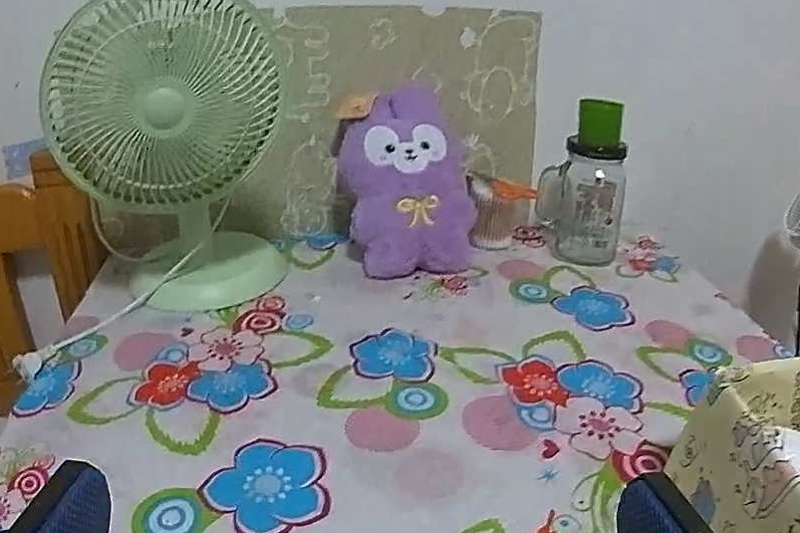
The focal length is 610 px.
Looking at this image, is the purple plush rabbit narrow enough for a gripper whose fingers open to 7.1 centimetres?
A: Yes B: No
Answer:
B
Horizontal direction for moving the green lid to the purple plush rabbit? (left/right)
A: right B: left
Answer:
B
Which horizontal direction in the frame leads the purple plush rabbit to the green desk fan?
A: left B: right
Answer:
A
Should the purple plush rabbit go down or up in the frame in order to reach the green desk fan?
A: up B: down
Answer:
A
